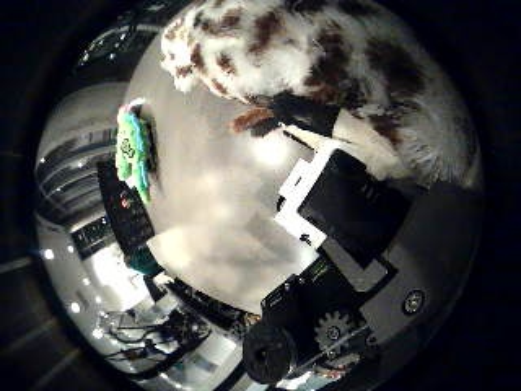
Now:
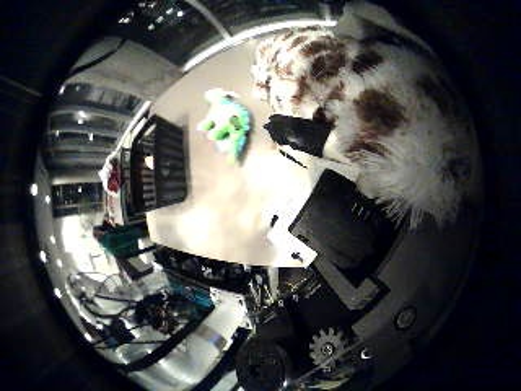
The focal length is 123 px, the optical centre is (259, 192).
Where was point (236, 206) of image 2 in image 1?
[183, 248]
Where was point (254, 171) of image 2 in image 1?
[175, 206]
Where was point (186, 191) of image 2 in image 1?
[150, 227]
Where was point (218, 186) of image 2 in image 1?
[163, 224]
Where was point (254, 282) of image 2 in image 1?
hidden
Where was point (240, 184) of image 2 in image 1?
[173, 223]
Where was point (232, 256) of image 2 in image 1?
[208, 293]
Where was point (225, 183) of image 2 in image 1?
[164, 220]
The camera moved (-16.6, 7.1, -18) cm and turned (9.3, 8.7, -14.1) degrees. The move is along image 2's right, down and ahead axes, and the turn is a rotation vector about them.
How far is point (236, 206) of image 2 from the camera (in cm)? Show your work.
In image 1: (183, 248)
Lens distortion: too large to triangulate
Estimated depth ≈ 36.5 cm
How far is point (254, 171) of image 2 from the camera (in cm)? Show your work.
In image 1: (175, 206)
Lens distortion: too large to triangulate
Estimated depth ≈ 34.3 cm
